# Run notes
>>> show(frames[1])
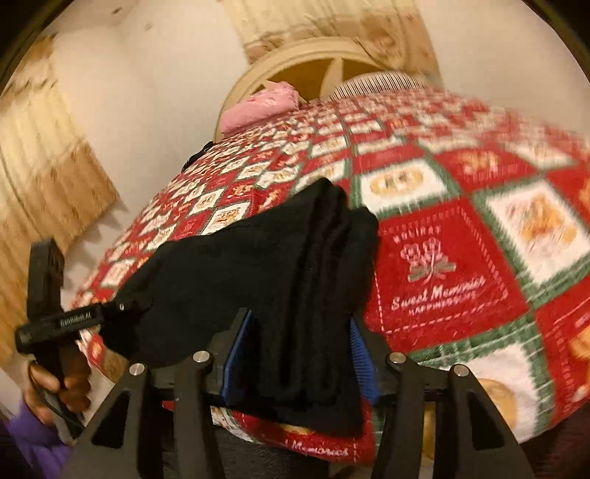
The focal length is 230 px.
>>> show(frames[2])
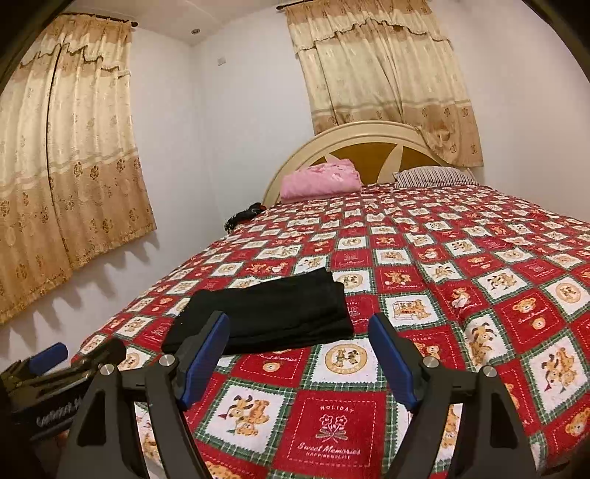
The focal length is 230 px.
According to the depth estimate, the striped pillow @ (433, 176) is 51.6 inches from the camera.
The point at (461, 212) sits 26.4 inches from the camera.
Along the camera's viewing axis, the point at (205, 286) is 21.1 inches out.
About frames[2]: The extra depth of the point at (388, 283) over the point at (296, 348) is 4.0 inches.
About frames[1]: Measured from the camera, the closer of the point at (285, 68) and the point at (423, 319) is the point at (423, 319).
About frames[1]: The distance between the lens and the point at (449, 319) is 3.6 inches.
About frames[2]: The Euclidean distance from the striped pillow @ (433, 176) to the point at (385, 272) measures 51.7 inches.
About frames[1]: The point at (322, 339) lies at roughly 4.2 inches from the camera.
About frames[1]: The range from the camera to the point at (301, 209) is 6.4 inches.
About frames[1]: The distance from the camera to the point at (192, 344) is 5.6 inches.
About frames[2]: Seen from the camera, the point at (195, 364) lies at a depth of 2.9 inches.
